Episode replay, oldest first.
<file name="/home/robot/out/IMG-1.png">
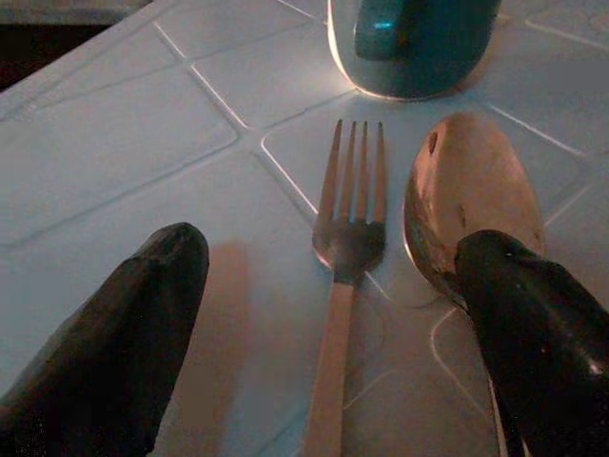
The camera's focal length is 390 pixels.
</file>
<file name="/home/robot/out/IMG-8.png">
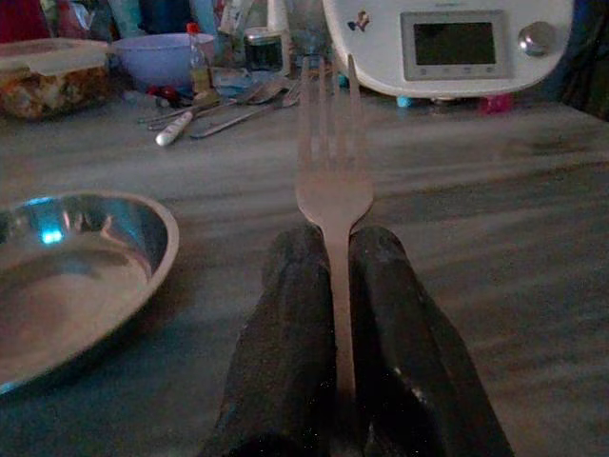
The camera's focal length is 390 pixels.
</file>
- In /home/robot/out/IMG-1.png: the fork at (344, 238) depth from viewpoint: 120 millimeters
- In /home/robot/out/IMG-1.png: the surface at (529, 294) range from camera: 70 millimeters
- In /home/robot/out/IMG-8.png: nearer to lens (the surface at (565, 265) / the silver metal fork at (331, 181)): the silver metal fork at (331, 181)
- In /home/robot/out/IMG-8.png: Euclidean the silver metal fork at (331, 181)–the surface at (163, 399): 104 millimeters
